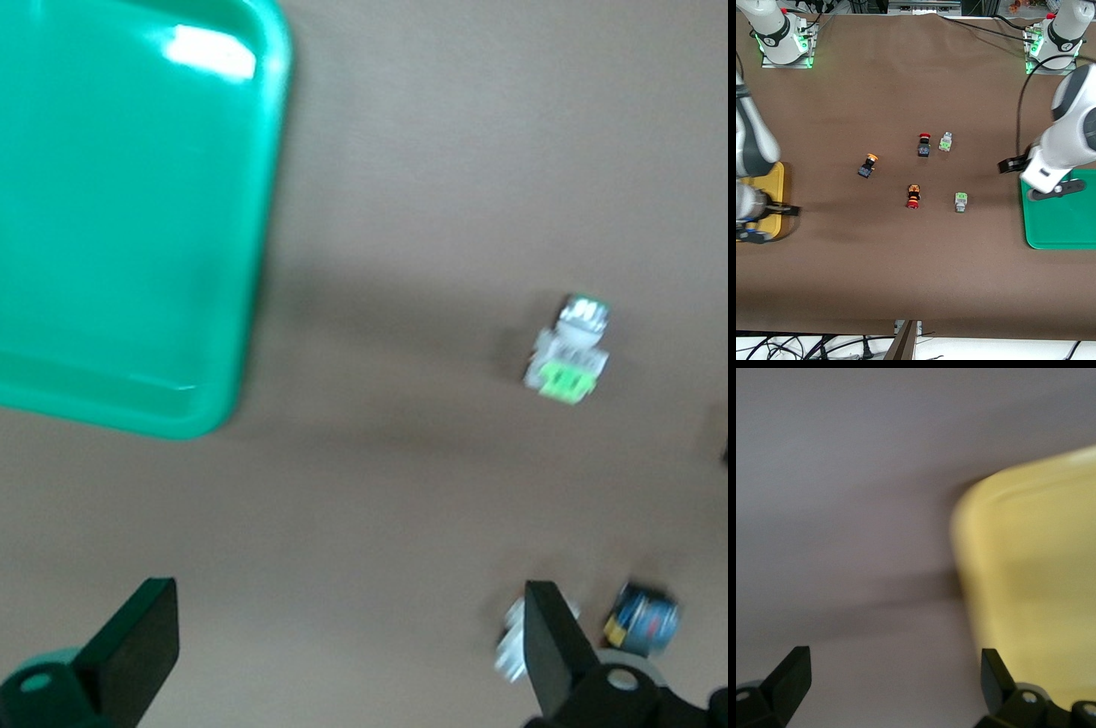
What forward advance puts the fingertips level with the green button at (x=568, y=354) (inches)? Reply in plain English. Answer: Looks like 8.0 inches.
What forward advance puts the fingertips level with the green tray at (x=84, y=212) (inches)? Reply in plain English. Answer: Looks like 7.9 inches.
Which horizontal and vertical shift centers the end effector on the green button at (x=568, y=354) (inches)? Reply in plain English. Answer: The move is 4.7 inches right and 2.2 inches up.
Move the jaws to point at the green tray at (x=84, y=212): how far each way (inches)? Reply in plain English. Answer: That's 6.9 inches left and 5.5 inches up.
